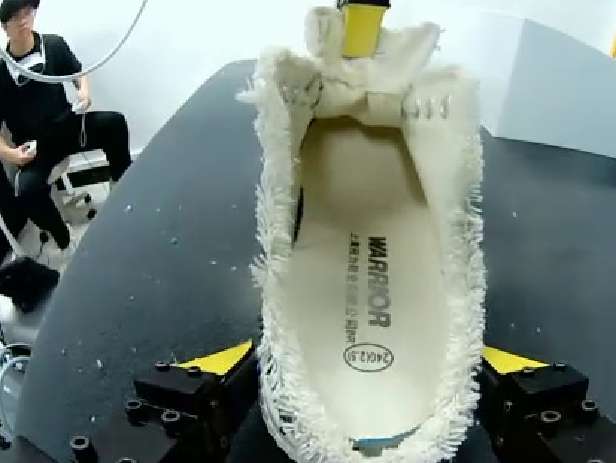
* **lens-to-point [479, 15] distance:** 28 centimetres
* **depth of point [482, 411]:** 8 centimetres
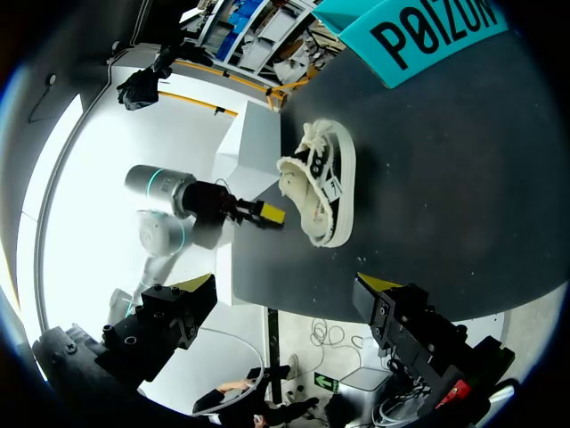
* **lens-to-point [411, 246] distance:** 22 centimetres
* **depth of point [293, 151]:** 53 centimetres
